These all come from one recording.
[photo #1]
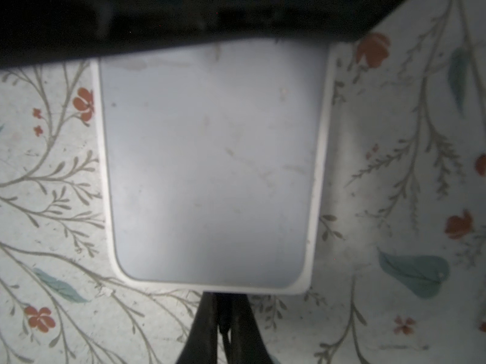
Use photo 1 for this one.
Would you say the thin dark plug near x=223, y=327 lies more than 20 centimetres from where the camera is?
nope
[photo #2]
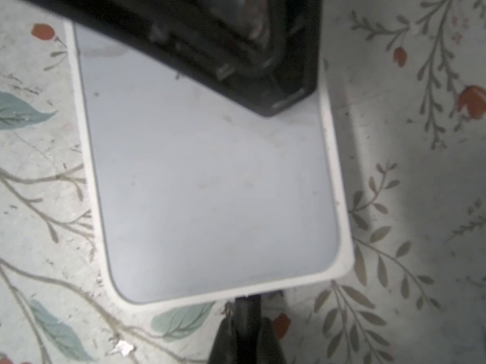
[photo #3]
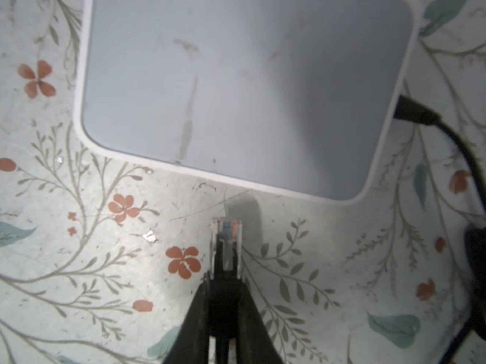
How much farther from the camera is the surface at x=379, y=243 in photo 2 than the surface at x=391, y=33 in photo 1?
2.1 centimetres
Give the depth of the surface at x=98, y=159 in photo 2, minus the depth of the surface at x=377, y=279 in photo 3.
-3.3 centimetres
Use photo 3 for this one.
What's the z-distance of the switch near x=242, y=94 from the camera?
roughly 6.8 centimetres
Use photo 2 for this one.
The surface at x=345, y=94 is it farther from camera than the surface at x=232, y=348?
yep
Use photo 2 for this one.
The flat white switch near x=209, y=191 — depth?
roughly 8.1 centimetres
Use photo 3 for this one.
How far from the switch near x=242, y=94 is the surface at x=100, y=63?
roughly 4.5 centimetres
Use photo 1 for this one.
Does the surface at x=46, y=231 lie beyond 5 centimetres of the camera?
yep
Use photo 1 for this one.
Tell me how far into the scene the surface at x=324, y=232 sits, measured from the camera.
roughly 9.3 centimetres
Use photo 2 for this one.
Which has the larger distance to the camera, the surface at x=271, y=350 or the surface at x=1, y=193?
the surface at x=1, y=193
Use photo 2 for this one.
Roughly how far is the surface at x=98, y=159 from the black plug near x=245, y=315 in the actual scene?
roughly 6.1 centimetres
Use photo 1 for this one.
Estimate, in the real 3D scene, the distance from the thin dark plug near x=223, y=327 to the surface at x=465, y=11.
roughly 13.2 centimetres
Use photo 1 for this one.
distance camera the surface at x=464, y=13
roughly 7.8 centimetres
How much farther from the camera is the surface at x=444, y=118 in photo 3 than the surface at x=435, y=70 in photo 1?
2.4 centimetres
